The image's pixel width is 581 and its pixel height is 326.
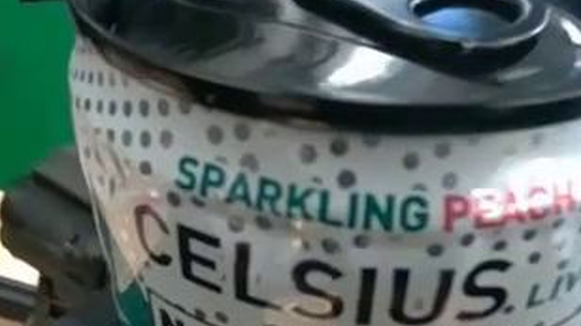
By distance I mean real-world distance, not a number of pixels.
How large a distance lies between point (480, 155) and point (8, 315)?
44.7 centimetres

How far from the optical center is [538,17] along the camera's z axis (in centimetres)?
6.6

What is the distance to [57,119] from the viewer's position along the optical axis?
138.0 centimetres

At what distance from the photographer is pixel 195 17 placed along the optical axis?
6.8 centimetres

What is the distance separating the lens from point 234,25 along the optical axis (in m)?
0.066

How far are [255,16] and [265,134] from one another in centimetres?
2.4

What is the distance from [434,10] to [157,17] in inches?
1.20

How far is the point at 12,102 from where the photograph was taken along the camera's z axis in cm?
138.2

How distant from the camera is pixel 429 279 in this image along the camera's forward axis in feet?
0.169

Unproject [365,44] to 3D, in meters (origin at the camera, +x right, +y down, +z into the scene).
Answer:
(0.008, -0.012, 0.063)

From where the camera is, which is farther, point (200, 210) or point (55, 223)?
point (55, 223)

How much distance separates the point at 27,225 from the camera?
33.4 centimetres

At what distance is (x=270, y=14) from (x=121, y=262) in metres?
0.031

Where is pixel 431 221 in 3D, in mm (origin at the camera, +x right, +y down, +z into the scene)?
(11, 5, 49)

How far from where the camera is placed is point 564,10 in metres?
0.072

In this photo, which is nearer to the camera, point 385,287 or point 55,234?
point 385,287

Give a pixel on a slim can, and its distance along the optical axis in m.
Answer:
(381, 272), 0.051 m

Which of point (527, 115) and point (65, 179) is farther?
point (65, 179)
